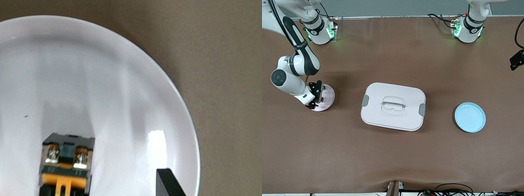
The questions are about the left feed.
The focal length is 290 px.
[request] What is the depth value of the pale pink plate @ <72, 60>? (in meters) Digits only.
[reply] 0.178
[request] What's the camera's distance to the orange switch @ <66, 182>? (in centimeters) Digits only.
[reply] 16.0
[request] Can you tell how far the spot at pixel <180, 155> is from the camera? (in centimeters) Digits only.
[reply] 18.9
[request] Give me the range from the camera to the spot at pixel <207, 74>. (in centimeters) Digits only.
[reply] 19.2
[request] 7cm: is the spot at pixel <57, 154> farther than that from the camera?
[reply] Yes
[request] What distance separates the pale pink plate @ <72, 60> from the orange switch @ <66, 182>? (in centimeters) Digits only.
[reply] 7.1
